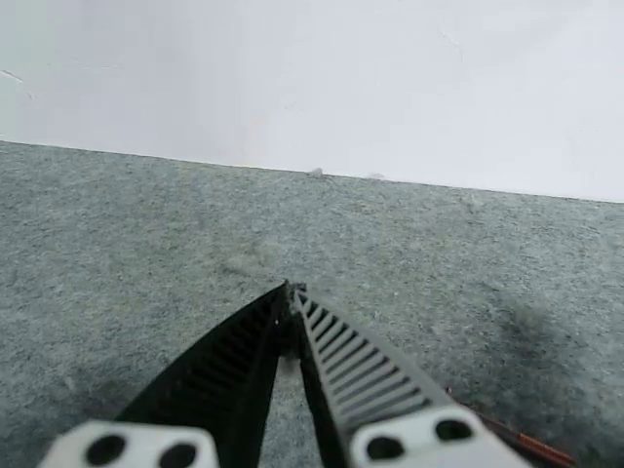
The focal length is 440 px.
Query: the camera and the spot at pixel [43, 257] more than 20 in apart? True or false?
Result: False
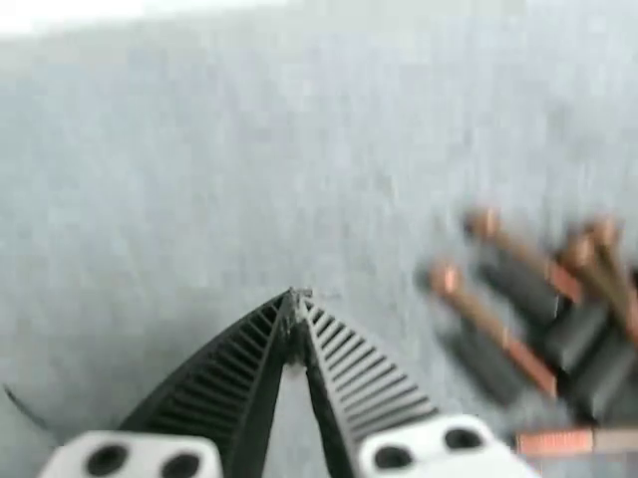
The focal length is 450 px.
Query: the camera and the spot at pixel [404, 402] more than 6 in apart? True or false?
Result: False
